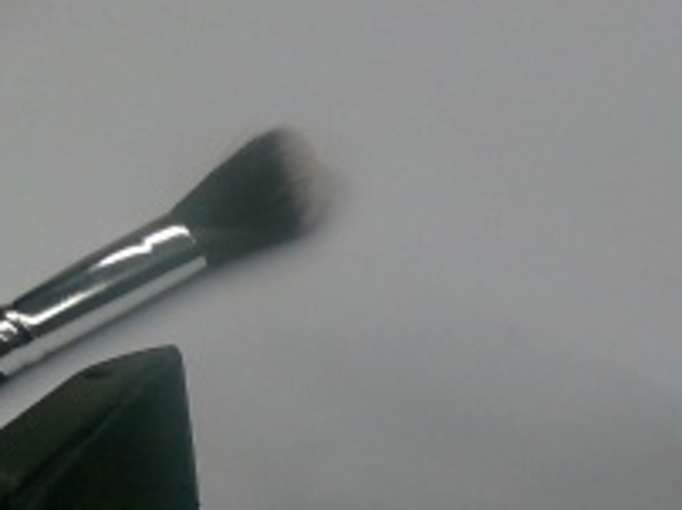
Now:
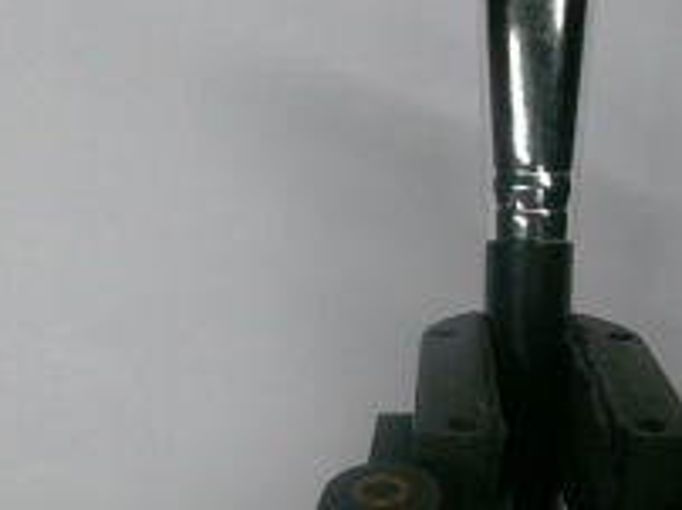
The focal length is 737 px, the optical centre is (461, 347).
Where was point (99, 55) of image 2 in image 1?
[29, 152]
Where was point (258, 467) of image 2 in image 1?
out of view
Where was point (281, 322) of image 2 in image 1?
hidden
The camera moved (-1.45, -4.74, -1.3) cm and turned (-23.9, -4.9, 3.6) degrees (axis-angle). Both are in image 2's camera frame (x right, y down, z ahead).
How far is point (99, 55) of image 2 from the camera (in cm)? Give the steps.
In image 1: (29, 152)
Lens distortion: small
With the camera's turn undone = (29, 152) rotated by (23.9, 4.9, -3.6) degrees = (4, -187)
Disparity in y = -187 - 55 = -242 px
Pixels from centre = -187 - 347 = -534 px
Depth = (focal length × move down - pixels from centre × move ahead) / disparity = (737 × (-4.74) - (-534) × (-1.3)) / (-242) = (-3493.38 - 694.2) / (-242) = -4187.58 / (-242) = 17.3 cm
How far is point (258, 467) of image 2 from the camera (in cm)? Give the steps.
In image 1: out of view, so can't triangulate
Depth ≈ 15.4 cm
